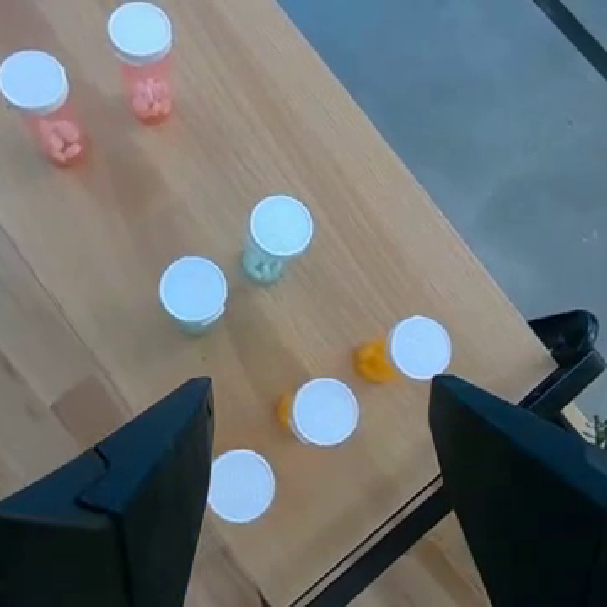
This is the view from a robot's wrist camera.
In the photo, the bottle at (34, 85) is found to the left of the gripper.
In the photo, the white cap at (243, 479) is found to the left of the gripper.
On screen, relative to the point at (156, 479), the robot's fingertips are higher.
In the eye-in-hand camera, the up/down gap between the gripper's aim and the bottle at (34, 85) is 6 cm up.
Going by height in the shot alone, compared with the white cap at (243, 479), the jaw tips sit higher.
